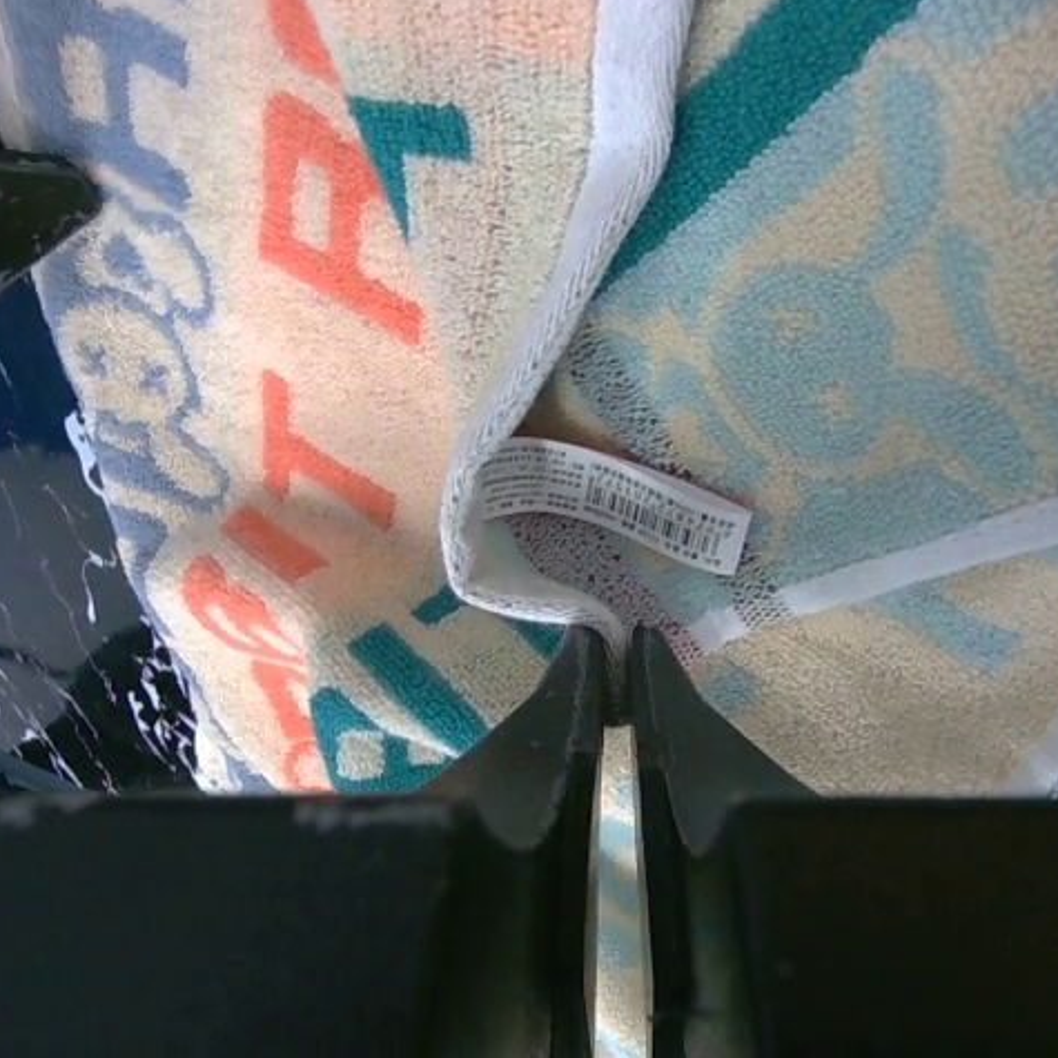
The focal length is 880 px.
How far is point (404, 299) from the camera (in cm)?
16.6
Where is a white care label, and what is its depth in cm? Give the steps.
Position in the image: (642, 502)
Endpoints: (482, 470), (744, 533)
Apparent span = sqrt((744 - 482)**2 + (533 - 470)**2) = 269 px
Physical span ~ 4.9 cm
Depth = focal length * physical span / apparent span = 880 * 4.9 / 269 = 16.0 cm
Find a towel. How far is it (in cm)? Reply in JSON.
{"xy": [909, 268], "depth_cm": 12.3}
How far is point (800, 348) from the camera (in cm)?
13.5
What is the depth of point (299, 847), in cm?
3.3
